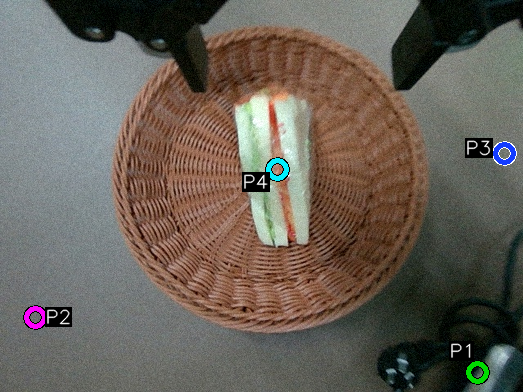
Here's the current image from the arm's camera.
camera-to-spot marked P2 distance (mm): 315
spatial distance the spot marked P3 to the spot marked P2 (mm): 536
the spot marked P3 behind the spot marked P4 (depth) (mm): 104
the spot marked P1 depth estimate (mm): 237
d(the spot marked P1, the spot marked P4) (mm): 215
